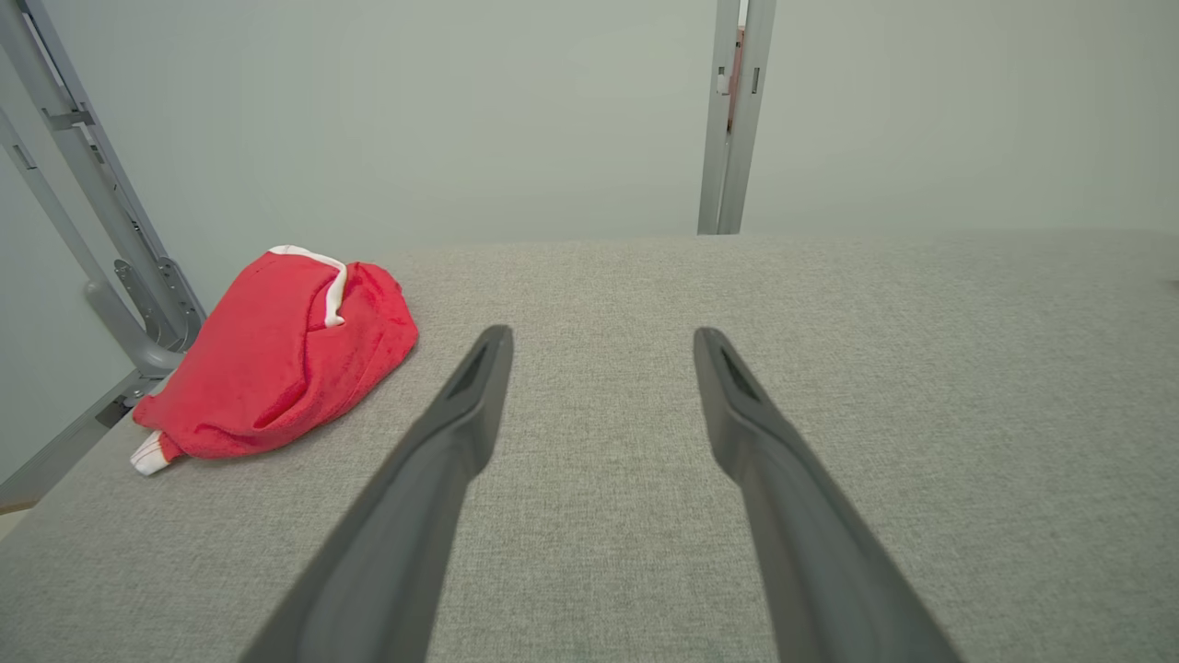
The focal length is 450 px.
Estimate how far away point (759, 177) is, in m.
0.738
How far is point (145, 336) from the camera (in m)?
0.782
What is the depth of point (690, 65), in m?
0.650
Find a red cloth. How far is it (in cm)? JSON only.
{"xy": [276, 371], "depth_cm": 25.2}
